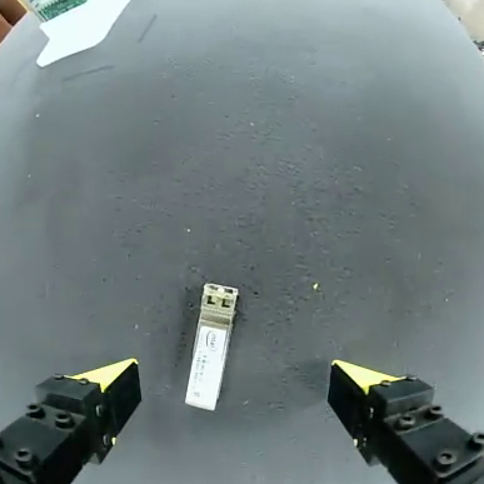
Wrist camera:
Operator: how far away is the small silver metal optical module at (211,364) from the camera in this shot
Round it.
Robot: 10cm
